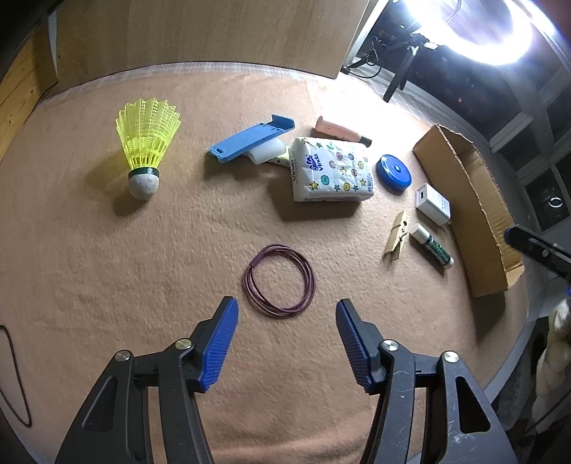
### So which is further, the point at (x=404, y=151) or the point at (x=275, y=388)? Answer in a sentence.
Comparing the point at (x=404, y=151) with the point at (x=275, y=388), the object at greater depth is the point at (x=404, y=151).

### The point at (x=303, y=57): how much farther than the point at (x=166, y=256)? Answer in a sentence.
The point at (x=303, y=57) sits deeper in the scene than the point at (x=166, y=256), by 132 mm.

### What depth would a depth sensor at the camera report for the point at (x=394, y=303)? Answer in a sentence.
In this image, the depth of the point at (x=394, y=303) is roughly 180 mm.

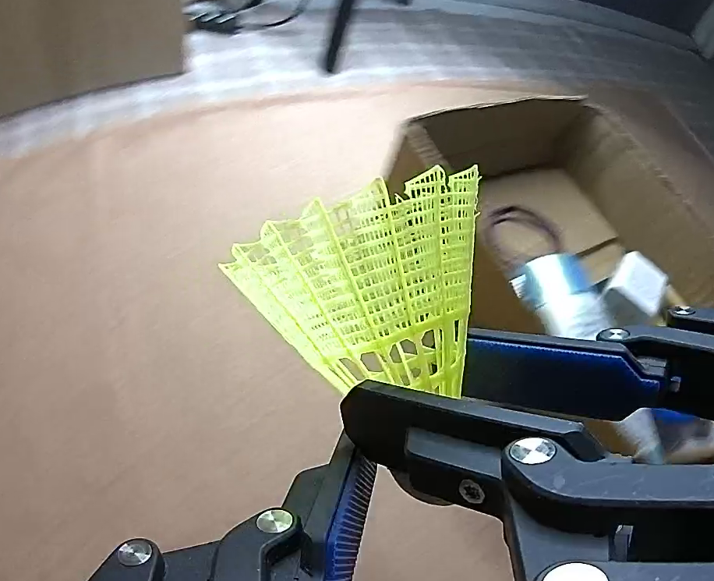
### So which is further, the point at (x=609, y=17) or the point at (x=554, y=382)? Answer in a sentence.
Comparing the point at (x=609, y=17) with the point at (x=554, y=382), the object at greater depth is the point at (x=609, y=17).

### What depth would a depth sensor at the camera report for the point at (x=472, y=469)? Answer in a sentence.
In this image, the depth of the point at (x=472, y=469) is roughly 77 mm.

